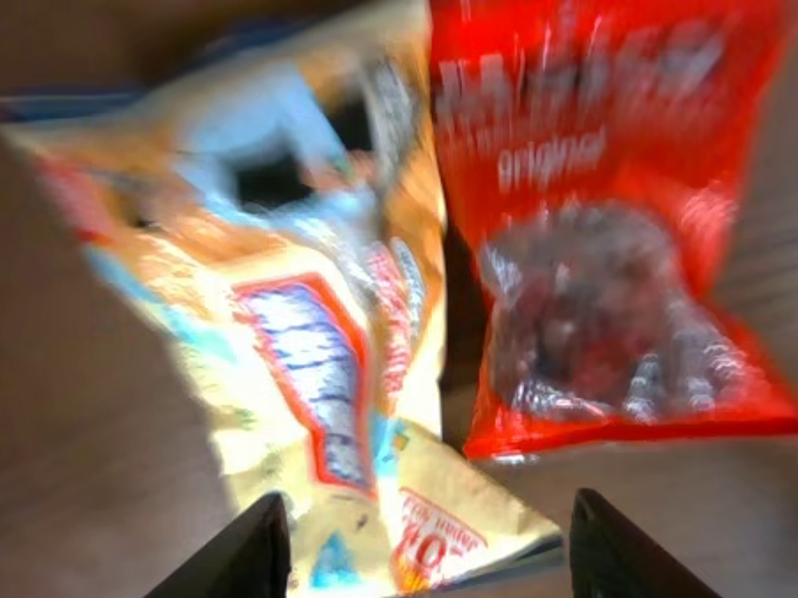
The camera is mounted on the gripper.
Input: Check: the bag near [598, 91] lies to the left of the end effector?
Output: no
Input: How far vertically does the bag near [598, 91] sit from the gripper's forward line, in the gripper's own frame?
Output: up by 5.9 centimeters
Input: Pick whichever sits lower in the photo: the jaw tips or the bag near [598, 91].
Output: the jaw tips
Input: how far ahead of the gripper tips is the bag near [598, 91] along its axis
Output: 11.2 centimeters
